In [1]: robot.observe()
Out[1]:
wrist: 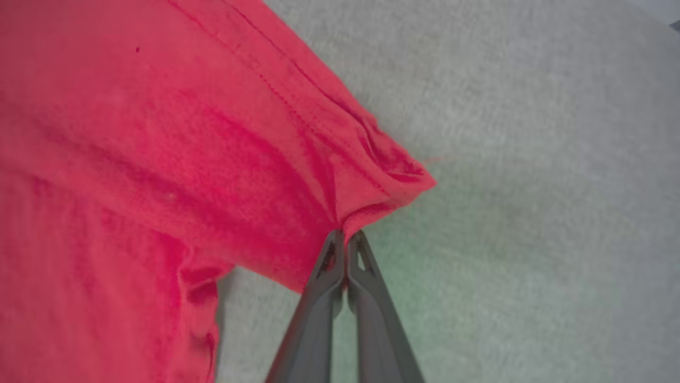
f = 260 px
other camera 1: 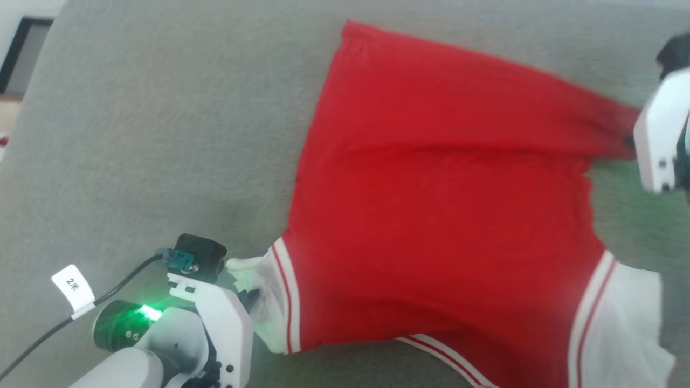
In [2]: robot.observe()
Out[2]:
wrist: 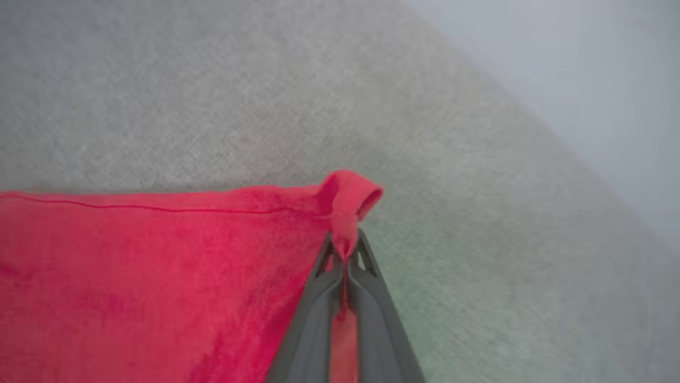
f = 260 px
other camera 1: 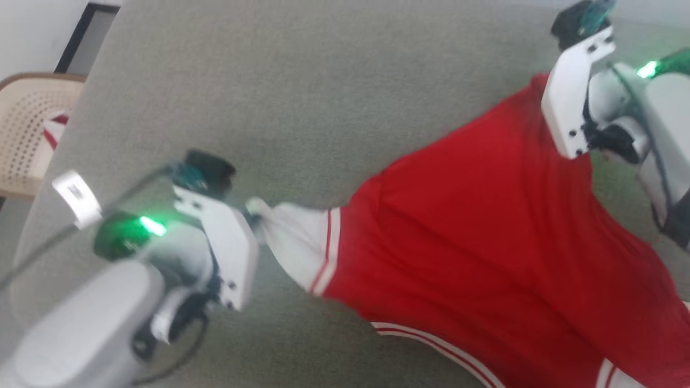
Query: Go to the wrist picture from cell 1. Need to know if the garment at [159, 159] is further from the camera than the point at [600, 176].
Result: no
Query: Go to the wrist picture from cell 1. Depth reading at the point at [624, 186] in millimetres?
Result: 155
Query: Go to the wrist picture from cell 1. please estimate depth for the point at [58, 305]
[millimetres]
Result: 118
